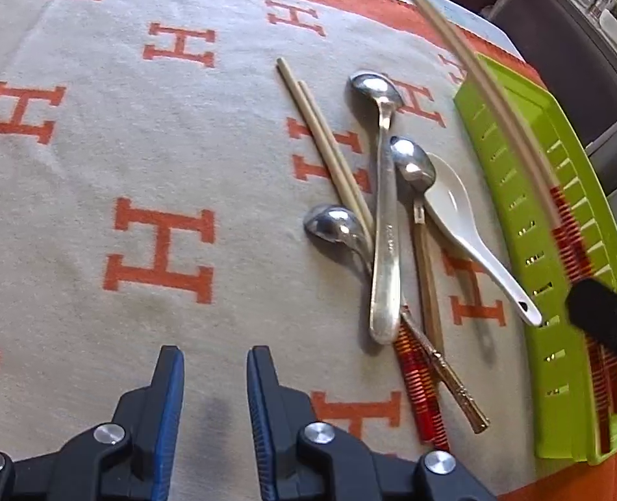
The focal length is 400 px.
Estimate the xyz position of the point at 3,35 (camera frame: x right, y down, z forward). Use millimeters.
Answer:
(-196, -151, 182)

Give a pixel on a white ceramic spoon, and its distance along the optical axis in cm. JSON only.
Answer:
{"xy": [455, 199], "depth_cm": 24.2}

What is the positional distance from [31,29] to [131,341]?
22.6 centimetres

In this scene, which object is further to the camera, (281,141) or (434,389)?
(281,141)

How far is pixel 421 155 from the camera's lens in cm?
23.3

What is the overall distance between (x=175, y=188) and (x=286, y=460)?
14.0 cm

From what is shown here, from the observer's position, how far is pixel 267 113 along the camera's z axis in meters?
0.223

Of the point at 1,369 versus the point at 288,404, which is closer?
the point at 288,404

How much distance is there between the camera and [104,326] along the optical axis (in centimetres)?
14.1

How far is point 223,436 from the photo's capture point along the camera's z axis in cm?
14.1

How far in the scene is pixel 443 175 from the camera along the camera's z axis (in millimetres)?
245

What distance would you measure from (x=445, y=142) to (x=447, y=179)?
0.158 ft

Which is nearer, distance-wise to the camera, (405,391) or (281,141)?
(405,391)

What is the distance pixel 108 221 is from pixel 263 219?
7.2 centimetres

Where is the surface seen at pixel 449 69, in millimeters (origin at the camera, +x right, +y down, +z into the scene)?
(143, -170, 342)

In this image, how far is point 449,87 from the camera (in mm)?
323

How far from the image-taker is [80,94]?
183mm

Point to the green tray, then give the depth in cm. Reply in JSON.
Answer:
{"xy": [507, 206], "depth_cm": 25.5}

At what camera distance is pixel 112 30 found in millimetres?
214
